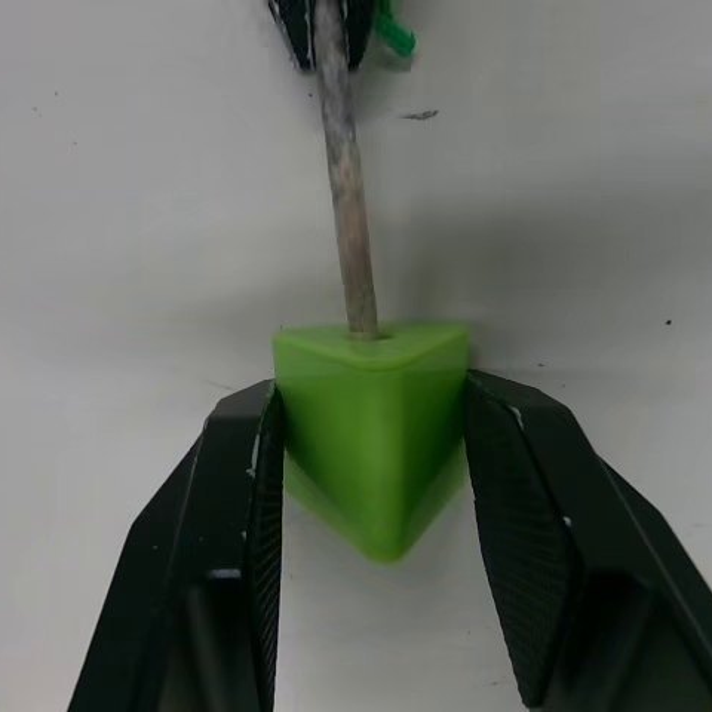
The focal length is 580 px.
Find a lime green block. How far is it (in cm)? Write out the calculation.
Location: (373, 407)
Endpoints: (370, 341), (377, 559)
Size in pixels = √((377 − 370)² + (559 − 341)²) = 218 px
Actual size ≈ 3.1 cm
Depth = focal length × actual size ÷ size in pixels = 580 × 3.1 ÷ 218 = 8.2 cm
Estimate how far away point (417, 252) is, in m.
0.097
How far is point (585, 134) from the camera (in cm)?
9.5
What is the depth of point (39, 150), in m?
0.105
